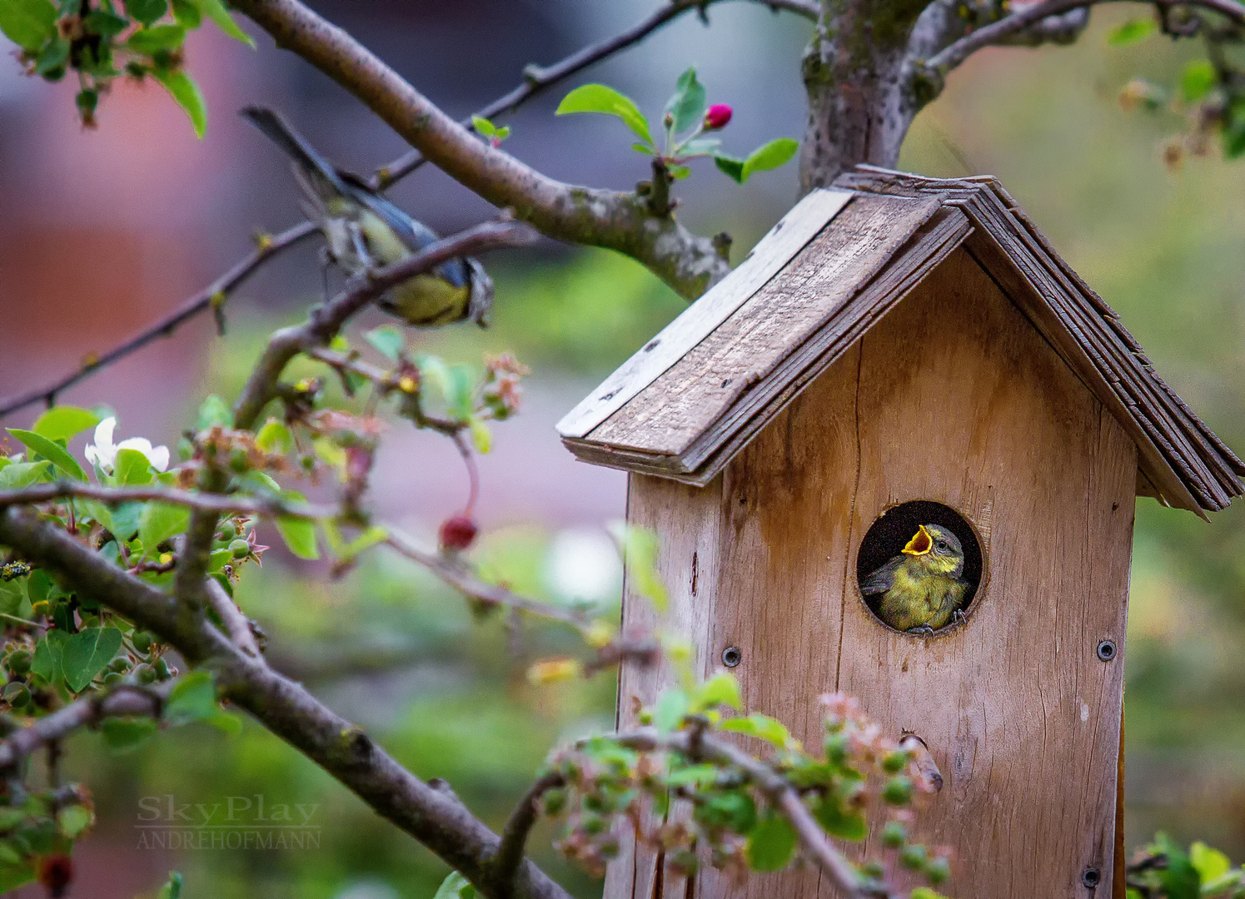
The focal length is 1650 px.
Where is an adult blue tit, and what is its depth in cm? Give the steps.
Position in the image: (376, 235)
Endpoints: (241, 111), (480, 325)
Size in pixels = sqrt((480 - 241)**2 + (325 - 111)**2) = 321 px
Physical size ~ 10.1 cm
Depth = focal length * physical size / size in pixels = 1650 * 10.1 / 321 = 51.9 cm
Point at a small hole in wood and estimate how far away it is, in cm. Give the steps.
Position in the image: (919, 568)
Endpoints: (914, 635), (925, 499)
Size in pixels = sqrt((925 - 914)**2 + (635 - 499)**2) = 136 px
Physical size ~ 3.5 cm
Depth = focal length * physical size / size in pixels = 1650 * 3.5 / 136 = 42.5 cm
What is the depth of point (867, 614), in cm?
42.5
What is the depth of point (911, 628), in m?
0.430
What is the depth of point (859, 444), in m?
0.419
